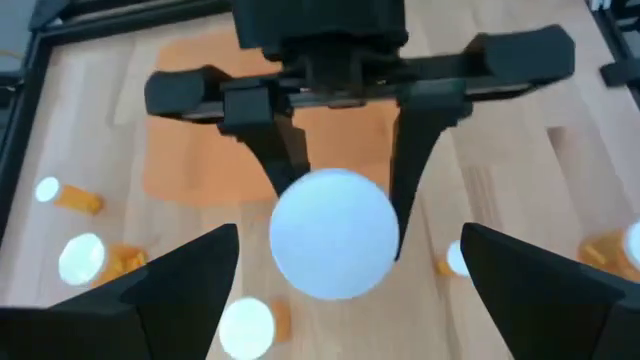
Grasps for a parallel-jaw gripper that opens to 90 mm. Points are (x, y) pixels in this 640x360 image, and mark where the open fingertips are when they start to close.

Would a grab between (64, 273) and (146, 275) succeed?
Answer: Yes

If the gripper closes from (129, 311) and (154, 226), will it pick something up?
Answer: No

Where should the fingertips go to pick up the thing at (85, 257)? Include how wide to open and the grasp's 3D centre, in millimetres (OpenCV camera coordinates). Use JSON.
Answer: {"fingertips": [[95, 298], [117, 229]], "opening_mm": 66, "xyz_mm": [-210, 77, 312]}

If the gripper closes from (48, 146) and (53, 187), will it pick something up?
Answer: No

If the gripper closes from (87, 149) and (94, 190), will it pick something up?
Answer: No

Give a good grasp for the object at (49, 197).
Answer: [[61, 217], [83, 178]]

